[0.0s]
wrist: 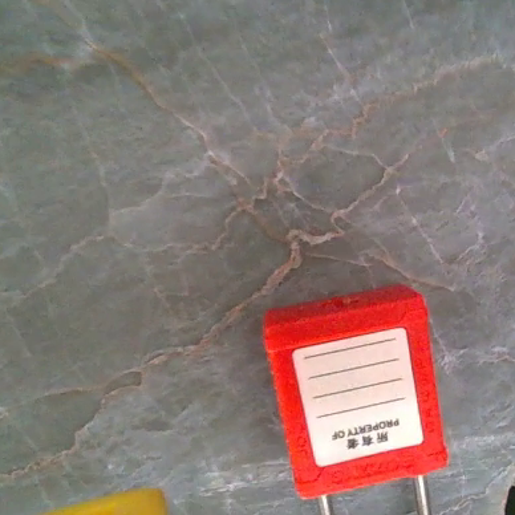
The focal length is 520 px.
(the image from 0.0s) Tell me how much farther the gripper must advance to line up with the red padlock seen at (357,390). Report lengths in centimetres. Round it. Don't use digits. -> three centimetres
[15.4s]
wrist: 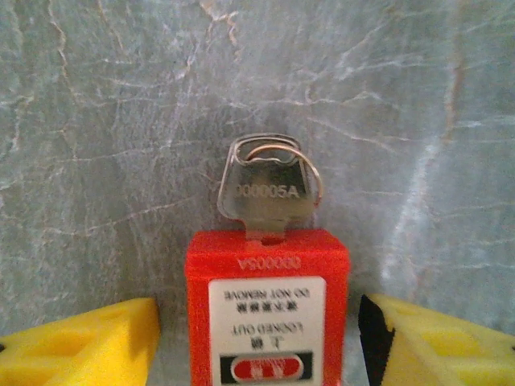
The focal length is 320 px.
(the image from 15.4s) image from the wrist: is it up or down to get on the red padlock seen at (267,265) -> up
